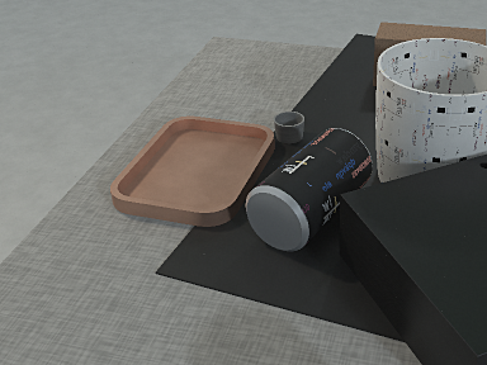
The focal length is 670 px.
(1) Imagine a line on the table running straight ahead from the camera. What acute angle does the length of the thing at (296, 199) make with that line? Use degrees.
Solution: 39
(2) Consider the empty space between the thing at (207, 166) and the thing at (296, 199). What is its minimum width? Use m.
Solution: 0.030
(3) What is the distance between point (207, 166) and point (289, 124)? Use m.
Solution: 0.116
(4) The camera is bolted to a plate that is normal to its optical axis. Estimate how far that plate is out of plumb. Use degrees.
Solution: 34
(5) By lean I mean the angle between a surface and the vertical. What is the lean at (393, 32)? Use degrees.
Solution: 89
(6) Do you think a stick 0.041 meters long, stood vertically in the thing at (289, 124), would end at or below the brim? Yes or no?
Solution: No.
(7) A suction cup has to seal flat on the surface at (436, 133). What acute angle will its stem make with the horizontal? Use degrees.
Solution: 1
